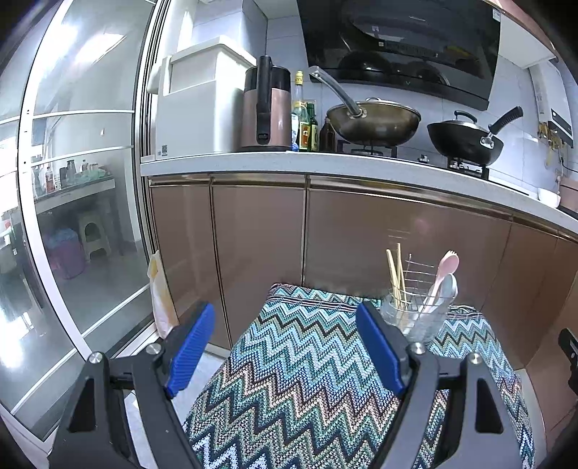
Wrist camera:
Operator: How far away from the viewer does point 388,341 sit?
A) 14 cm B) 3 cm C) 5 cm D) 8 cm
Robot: D
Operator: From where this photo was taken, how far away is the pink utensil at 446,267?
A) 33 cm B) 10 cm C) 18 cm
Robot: A
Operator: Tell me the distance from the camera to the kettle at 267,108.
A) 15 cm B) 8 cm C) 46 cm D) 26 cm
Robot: C
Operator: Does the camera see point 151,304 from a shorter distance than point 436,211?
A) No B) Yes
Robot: A
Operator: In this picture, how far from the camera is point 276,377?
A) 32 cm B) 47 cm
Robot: A
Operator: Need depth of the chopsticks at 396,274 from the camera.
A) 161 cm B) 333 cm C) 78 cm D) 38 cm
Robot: D
